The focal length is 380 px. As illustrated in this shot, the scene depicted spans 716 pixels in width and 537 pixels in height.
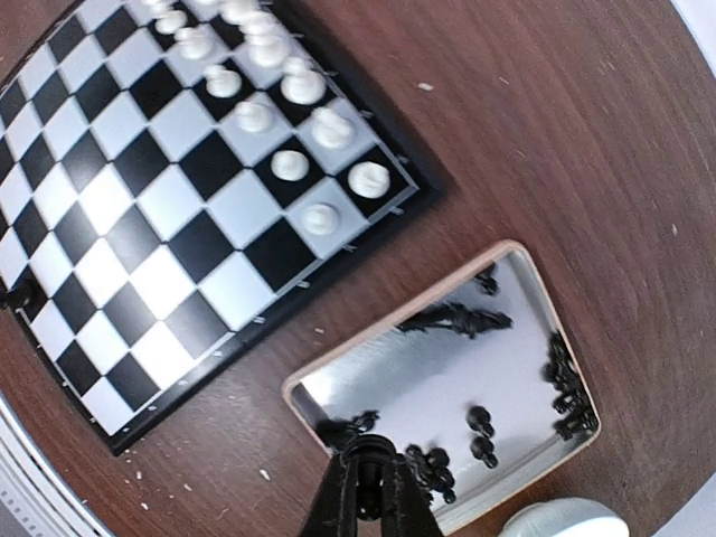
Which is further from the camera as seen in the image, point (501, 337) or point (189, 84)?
point (501, 337)

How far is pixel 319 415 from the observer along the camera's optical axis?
0.738 feet

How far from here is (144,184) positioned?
18.9 centimetres

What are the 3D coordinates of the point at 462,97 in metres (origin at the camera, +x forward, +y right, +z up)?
(0.213, 0.061, 0.103)

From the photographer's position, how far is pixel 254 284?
0.654ft

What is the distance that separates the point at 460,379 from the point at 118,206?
235 mm

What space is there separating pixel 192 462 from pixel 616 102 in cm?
40.1

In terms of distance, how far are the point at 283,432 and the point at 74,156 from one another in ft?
0.730

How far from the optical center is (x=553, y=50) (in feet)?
0.699

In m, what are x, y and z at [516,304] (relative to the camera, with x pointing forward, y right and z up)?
(0.226, 0.096, -0.025)

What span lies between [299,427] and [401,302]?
0.339ft

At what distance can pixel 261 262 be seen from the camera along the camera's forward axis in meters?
0.198

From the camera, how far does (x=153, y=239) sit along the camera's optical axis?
0.193m

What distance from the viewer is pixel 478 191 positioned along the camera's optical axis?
0.717 ft

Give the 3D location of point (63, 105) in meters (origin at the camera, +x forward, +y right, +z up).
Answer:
(0.179, -0.197, 0.105)

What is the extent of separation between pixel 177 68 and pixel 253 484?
0.899 ft

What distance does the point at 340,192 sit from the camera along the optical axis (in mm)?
197

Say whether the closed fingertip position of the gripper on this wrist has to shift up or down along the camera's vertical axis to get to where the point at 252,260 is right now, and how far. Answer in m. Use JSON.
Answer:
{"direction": "up", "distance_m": 0.058}

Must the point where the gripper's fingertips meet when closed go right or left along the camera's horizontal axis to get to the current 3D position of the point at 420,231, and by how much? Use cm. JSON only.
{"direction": "right", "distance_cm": 3.1}

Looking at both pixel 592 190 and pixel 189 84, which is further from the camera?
pixel 592 190

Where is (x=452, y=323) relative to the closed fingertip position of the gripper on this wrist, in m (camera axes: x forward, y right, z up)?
(0.119, 0.049, 0.022)

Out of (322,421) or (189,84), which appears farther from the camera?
(322,421)

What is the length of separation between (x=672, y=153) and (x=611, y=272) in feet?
0.395

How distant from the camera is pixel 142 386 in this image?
20.0 centimetres

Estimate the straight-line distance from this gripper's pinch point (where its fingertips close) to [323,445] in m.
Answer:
0.137
